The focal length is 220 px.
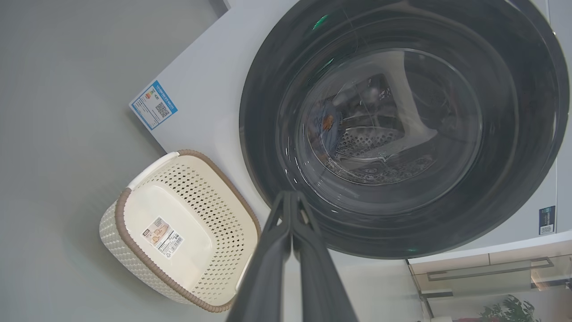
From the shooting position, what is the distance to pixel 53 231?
1.050 ft

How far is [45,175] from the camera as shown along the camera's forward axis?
319 mm

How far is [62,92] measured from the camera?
363mm

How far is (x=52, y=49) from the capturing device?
14.06 inches

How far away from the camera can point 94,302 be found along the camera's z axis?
35.0 cm

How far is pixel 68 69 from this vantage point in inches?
14.82

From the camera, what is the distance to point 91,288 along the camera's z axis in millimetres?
350

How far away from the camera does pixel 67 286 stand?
32.1 cm

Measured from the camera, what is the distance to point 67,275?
0.324m
